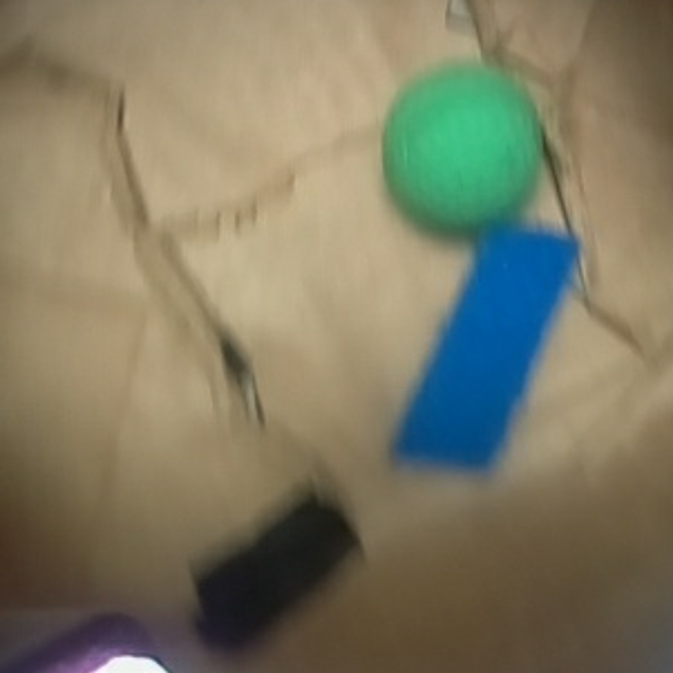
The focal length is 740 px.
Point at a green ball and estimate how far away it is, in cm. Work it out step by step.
Location: (459, 148)
Opposite edges: (462, 63), (462, 238)
Size in pixels = 238 - 63 = 175 px
Real size: about 4.1 cm
Depth = focal length * real size / size in pixels = 740 * 4.1 / 175 = 17.3 cm
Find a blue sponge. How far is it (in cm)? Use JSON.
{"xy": [488, 345], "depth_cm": 19.6}
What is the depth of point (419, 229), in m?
0.207
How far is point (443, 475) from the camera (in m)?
0.214
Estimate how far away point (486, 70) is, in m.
0.174
